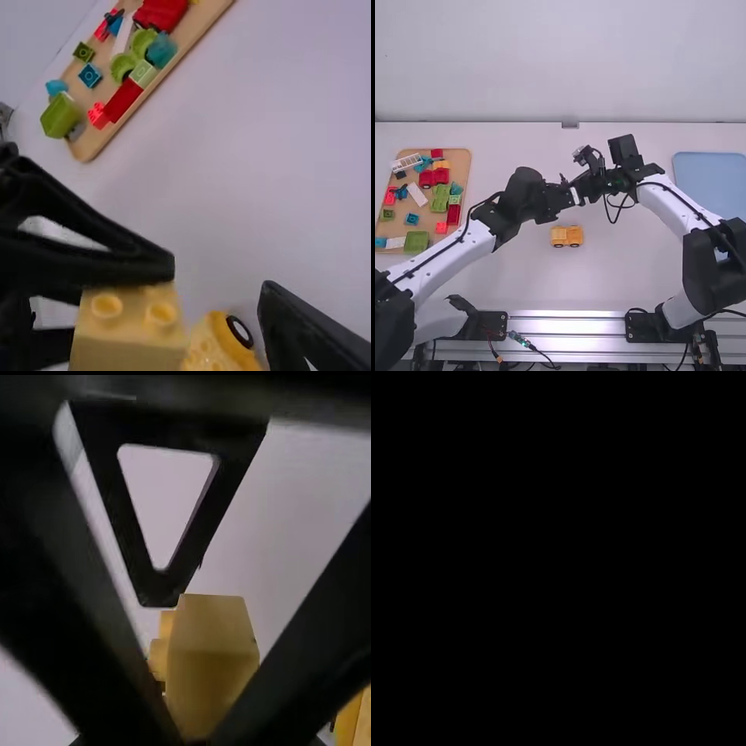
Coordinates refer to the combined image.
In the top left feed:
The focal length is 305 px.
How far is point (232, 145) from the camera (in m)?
0.317
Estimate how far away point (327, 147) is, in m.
0.256
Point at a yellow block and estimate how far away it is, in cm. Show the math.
Position in the image: (129, 333)
Endpoints: (75, 326), (183, 326)
Size in the image = 183 - 75 = 108 px
Physical size ≈ 2.9 cm
Depth = focal length × physical size / size in the image = 305 × 2.9 / 108 = 8.2 cm
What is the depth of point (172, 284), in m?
0.101
